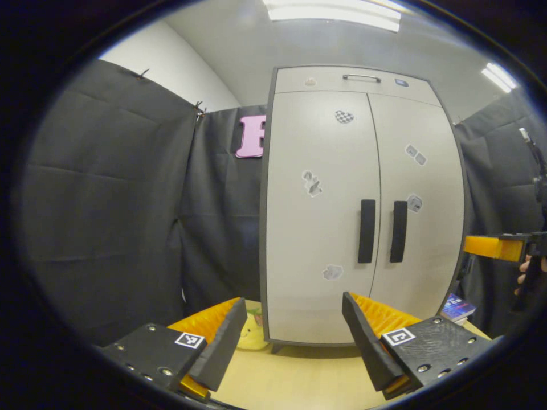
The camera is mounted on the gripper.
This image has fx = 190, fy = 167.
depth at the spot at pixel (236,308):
12 cm.
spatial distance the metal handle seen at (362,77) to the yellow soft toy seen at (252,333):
101 cm.
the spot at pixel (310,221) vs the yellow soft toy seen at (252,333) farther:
The yellow soft toy seen at (252,333).
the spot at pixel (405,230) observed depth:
30 cm.
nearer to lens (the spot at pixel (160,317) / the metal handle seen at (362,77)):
The metal handle seen at (362,77).
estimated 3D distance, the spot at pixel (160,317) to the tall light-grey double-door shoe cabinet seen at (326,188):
111 cm.
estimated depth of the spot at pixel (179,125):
96 cm.
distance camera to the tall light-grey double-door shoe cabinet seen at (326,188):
39 cm.
